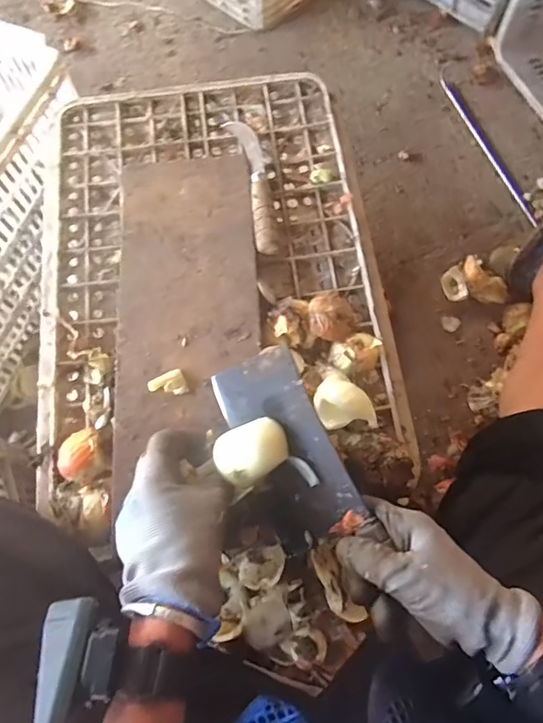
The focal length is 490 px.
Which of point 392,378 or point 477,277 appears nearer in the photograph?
point 392,378

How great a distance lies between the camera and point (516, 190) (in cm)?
84.7

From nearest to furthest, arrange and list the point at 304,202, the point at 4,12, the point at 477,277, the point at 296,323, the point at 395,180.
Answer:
the point at 296,323, the point at 304,202, the point at 477,277, the point at 395,180, the point at 4,12

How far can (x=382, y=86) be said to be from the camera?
2.999ft

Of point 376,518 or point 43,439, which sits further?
point 43,439

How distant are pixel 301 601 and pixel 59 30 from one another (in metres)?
1.102

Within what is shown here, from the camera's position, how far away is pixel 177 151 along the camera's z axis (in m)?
0.548

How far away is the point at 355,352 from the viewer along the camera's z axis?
46.3 centimetres

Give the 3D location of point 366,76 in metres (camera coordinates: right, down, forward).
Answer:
(0.177, -0.535, 0.926)

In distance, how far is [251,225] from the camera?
502mm

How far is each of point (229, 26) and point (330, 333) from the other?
82.3cm

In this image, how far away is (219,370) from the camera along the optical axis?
1.462ft

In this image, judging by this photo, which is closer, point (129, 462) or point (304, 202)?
point (129, 462)

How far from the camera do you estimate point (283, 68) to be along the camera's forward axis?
934 millimetres

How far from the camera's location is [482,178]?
863mm

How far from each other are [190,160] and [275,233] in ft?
0.434

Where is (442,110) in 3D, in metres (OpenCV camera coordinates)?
(0.312, -0.461, 0.903)

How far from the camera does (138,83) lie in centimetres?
94.8

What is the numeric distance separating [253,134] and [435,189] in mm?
447

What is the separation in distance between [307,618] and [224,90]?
0.613 metres

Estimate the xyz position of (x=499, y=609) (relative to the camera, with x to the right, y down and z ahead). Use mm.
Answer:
(142, 155, 308)

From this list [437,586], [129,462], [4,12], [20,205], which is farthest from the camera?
[4,12]

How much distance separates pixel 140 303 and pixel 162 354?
54mm
